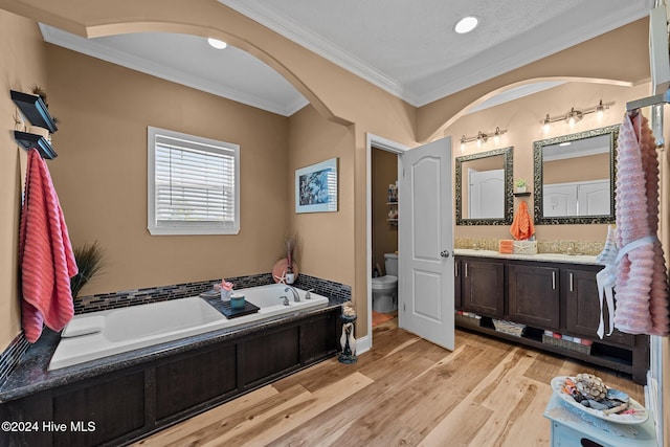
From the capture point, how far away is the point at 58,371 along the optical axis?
1.49 metres

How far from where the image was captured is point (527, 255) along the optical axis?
2865 mm

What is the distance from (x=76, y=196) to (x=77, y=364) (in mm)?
1485

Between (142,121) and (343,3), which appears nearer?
(343,3)

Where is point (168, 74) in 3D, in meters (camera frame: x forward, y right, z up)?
(2.74, -1.66, 1.48)

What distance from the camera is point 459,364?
8.13ft

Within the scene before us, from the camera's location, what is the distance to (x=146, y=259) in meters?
2.64

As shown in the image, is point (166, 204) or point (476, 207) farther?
point (476, 207)

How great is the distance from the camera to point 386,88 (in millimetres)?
2994

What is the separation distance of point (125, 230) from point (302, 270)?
1829mm

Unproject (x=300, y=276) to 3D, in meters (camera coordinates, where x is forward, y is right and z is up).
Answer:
(3.40, -0.42, -0.66)

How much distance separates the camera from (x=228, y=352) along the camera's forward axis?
2023 mm

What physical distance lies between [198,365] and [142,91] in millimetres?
2525

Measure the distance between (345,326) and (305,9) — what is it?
2.59m

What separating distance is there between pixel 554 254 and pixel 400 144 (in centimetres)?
199

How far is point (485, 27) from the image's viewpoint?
2180 millimetres

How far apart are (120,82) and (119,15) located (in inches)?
52.7

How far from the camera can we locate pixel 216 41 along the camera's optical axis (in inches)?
91.1

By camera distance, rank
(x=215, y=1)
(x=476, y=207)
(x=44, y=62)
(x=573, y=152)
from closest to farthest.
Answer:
(x=215, y=1) → (x=44, y=62) → (x=573, y=152) → (x=476, y=207)

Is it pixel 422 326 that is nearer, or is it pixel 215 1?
pixel 215 1

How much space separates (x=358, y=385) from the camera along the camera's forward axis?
85.7 inches

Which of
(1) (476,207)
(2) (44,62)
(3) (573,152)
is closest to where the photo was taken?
(2) (44,62)

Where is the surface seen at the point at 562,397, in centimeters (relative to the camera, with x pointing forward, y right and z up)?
(128, 106, -81)
